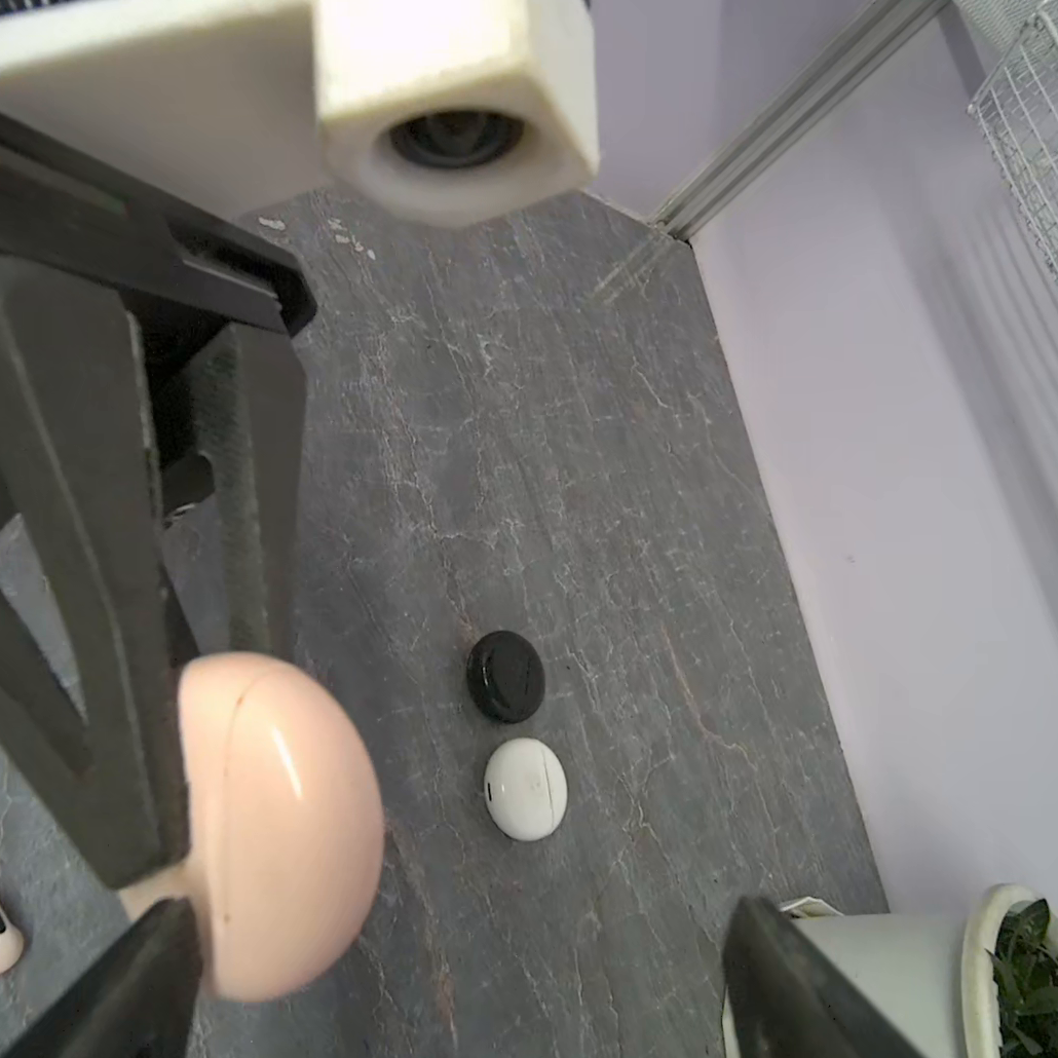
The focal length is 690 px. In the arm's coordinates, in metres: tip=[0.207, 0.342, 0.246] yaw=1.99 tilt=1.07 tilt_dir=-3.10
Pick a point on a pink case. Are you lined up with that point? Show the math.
Pink case: pixel (286, 825)
Where the gripper would land, going straight down: (128, 943)
Offset right in the image ≈ -0.025 m (measured parallel to the ground, though from here the point appears right of the landing spot)
Offset up in the image ≈ 0.013 m
Image right, in the arm's axes = (cos(yaw), sin(yaw)) = (cos(1.99), sin(1.99)) = (-0.407, 0.913)
Image up, in the arm's axes = (-sin(yaw), cos(yaw)) = (-0.913, -0.407)
Move = offset right × image right + offset up × image up = -0.025 × (-0.407, 0.913) + 0.013 × (-0.913, -0.407) = (-0.002, -0.028) m
New position = tip + move = (0.207, 0.342) + (-0.002, -0.028) = (0.205, 0.314) m
Length of the move = √((-0.002)² + (-0.028)²) = 0.028 m
Lined up (within 0.02 m)? 0.028 ≥ 0.02, so no
